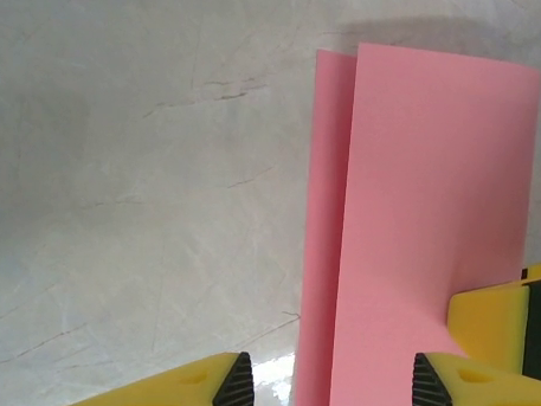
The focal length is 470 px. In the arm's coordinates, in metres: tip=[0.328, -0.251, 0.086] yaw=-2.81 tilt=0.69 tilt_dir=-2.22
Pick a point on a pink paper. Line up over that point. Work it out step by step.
Pink paper: at (336, 69)
Going straight down, the gripper lands at: (211, 295)
Offset right in the picture ≈ 0.047 m
Offset up in the picture ≈ 0.074 m
Picture right, in the arm's axes = (cos(yaw), sin(yaw)) = (cos(-2.81), sin(-2.81)) = (-0.946, -0.326)
Picture up, in the arm's axes = (-sin(yaw), cos(yaw)) = (0.326, -0.946)
Move = offset right × picture right + offset up × picture up = 0.047 × (-0.946, -0.326) + 0.074 × (0.326, -0.946) = (-0.020, -0.085) m
Target = tip + move = (0.328, -0.251) + (-0.020, -0.085) = (0.308, -0.336) m
Length of the move = √((-0.020)² + (-0.085)²) = 0.087 m
Lined up before the move (within 0.02 m)? 0.087 ≥ 0.02, so no
